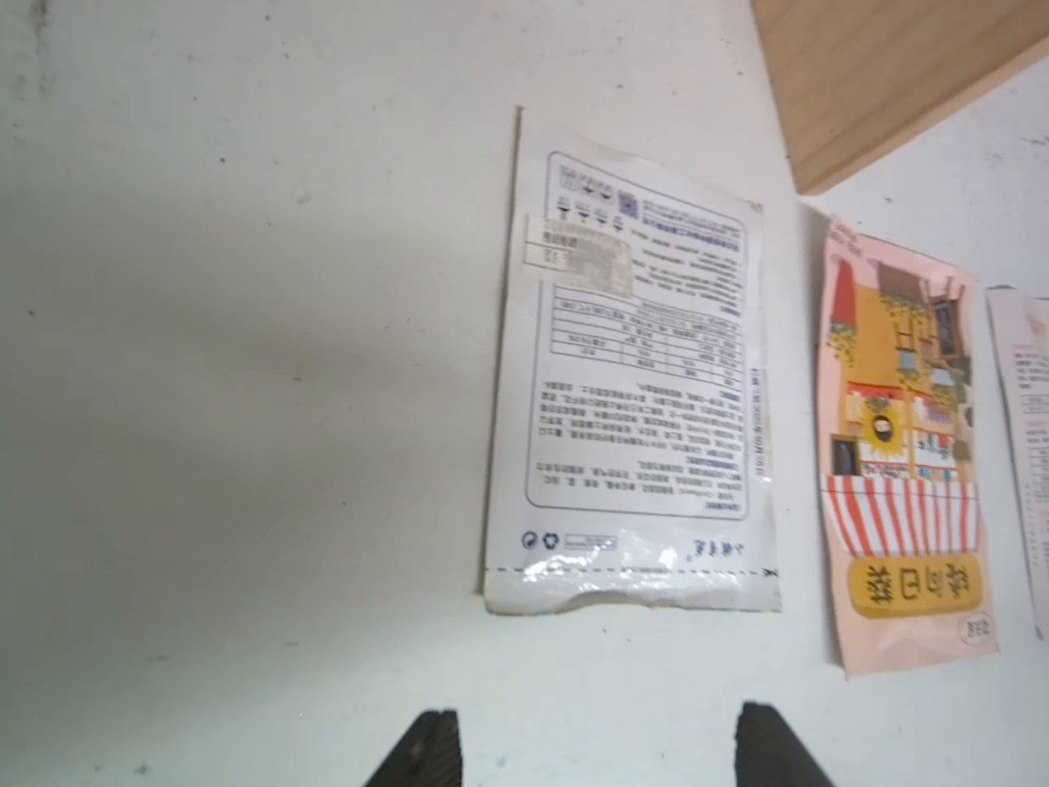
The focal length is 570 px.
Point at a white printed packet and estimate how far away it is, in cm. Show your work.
Location: (632, 464)
Edges: (623, 153), (631, 601)
Size in the image = √((631 - 623)² + (601 - 153)²) = 448 px
Actual size ≈ 14.4 cm
Depth = focal length · actual size / size in the image = 570 · 14.4 / 448 = 18.3 cm
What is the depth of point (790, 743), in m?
0.082
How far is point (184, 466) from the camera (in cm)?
13.2
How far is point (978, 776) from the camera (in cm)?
24.8
